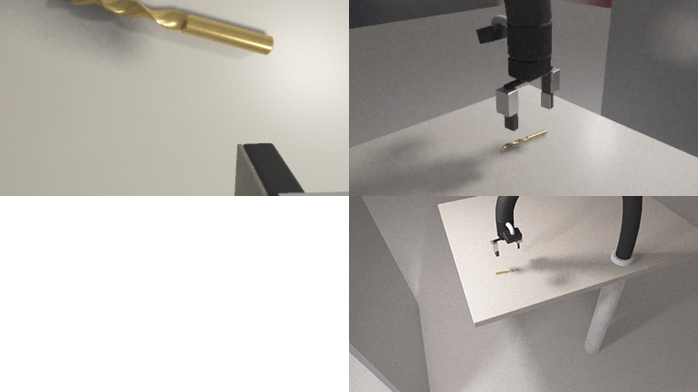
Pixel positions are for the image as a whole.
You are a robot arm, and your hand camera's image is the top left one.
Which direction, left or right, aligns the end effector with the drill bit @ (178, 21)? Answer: I'm going with right.
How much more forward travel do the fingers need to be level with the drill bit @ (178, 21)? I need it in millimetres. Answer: The drill bit @ (178, 21) is 65 millimetres ahead.
